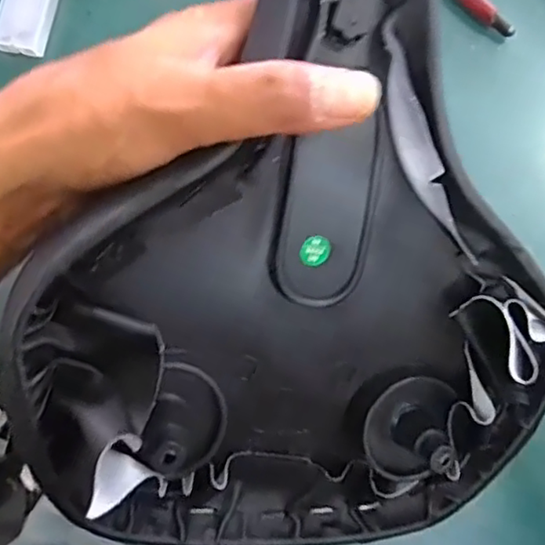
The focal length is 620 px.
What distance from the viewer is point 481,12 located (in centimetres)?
29.4

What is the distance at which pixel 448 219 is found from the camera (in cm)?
20.1

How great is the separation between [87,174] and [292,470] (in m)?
0.140

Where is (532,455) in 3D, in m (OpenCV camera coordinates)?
(0.119, 0.081, 0.292)

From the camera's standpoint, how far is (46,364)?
18.4 centimetres

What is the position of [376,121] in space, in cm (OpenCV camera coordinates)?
(3.5, -5.2, 20.4)

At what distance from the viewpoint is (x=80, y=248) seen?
6.69 inches

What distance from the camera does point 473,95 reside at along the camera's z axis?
0.307m

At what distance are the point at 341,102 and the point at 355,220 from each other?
5.1 cm

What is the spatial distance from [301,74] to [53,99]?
71 millimetres

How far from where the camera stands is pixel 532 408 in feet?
0.758

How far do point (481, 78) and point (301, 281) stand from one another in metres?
0.170

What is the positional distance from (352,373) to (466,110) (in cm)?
15.7

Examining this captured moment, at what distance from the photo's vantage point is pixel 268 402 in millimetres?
230

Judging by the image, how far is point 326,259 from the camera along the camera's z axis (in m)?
0.210

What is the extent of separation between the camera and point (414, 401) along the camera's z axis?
0.754 ft

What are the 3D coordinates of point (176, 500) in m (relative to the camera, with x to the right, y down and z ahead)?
(-0.034, 0.079, 0.232)

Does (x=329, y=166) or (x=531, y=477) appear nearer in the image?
(x=329, y=166)

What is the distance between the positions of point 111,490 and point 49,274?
65mm
